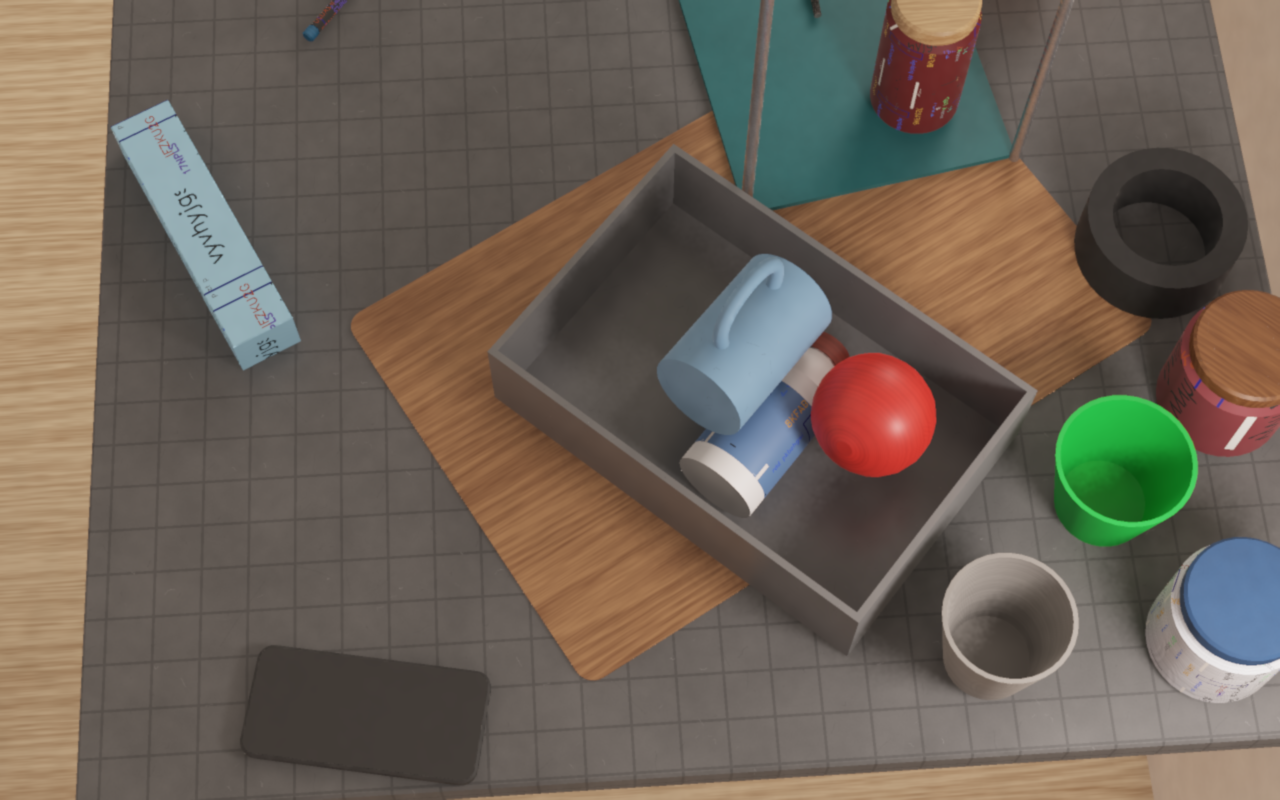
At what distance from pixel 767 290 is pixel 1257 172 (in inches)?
26.25

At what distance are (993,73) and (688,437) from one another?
1.226ft

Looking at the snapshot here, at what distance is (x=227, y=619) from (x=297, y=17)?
1.548 ft

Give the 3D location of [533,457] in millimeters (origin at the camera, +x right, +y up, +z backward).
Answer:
(-73, -39, -1370)

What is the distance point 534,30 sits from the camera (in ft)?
4.95

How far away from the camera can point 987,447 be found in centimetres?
129.2

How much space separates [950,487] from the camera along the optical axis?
1358mm

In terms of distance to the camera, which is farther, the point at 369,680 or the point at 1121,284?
the point at 1121,284

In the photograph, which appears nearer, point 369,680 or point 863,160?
point 369,680

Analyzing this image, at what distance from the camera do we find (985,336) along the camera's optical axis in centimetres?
140.6

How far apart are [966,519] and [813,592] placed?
15.2cm

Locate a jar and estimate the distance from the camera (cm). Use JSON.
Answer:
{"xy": [1219, 621], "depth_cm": 122.8}

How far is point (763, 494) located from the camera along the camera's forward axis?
1.32 meters

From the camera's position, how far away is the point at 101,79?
2.57 m

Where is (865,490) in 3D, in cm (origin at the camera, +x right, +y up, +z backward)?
(15.3, -6.1, -135.7)

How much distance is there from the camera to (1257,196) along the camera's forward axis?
1759 mm

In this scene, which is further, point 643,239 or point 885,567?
point 643,239

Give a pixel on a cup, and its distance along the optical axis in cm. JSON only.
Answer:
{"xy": [1006, 625], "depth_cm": 132.1}

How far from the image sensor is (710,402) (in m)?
1.28
